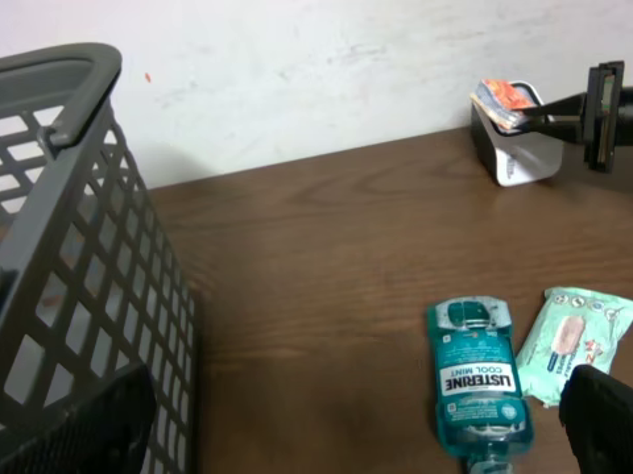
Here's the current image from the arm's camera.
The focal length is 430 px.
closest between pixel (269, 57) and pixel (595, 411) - Pixel (595, 411)
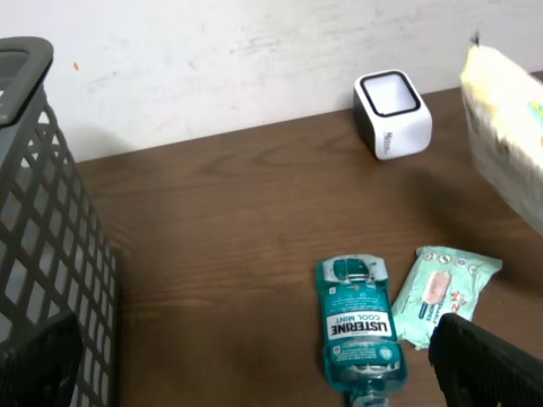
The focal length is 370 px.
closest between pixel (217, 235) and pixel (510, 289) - Pixel (510, 289)
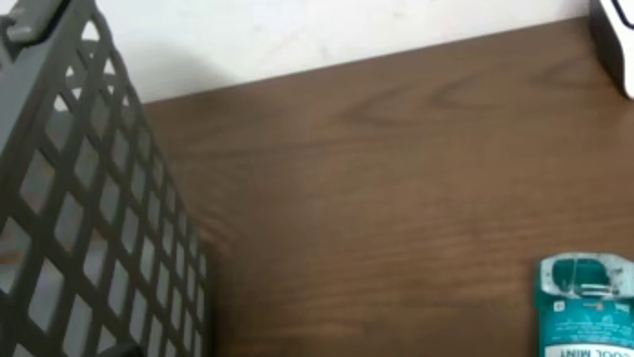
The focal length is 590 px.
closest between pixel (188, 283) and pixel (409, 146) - Pixel (188, 283)
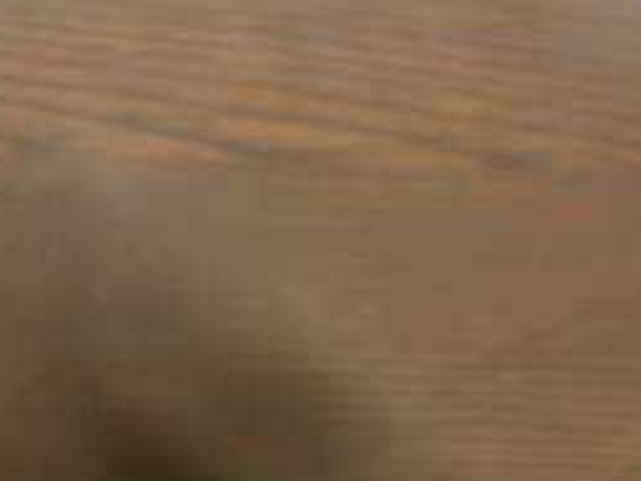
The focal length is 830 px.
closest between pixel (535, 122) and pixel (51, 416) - Pixel (51, 416)
